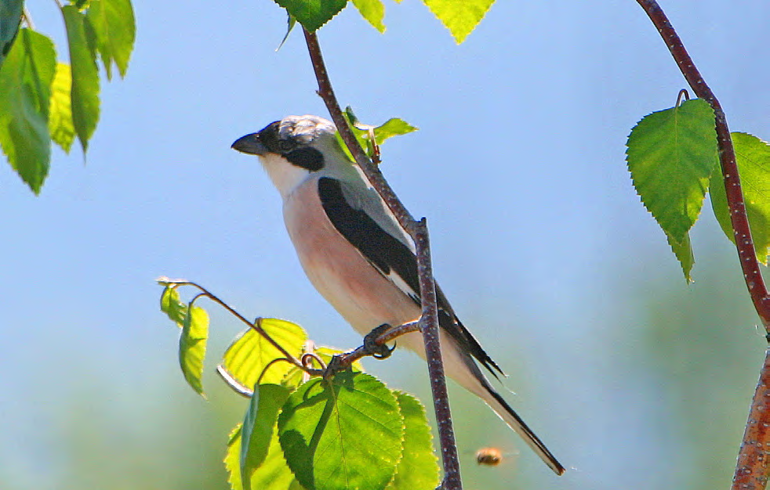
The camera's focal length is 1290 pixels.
Query: The bird located at (x=367, y=252) from the spot at (x=686, y=147), distance, in millimetres? Leave out the unit.
Result: 266
Query: So how much further back is the bird located at (x=367, y=252) than the spot at (x=15, y=144), then, in millimetres? Leave out the unit.
Result: 241
Query: At what distance from the camera does the spot at (x=672, y=140) appear, in millimetres? Leave out the unit.
Result: 306
Query: How far is the spot at (x=686, y=147) from where the picture was taken, in millimetres? Leave out the unit.
Result: 304
Query: In this picture, how far from the camera is the spot at (x=365, y=411), in millimetres? Leave out the unit.
Result: 328
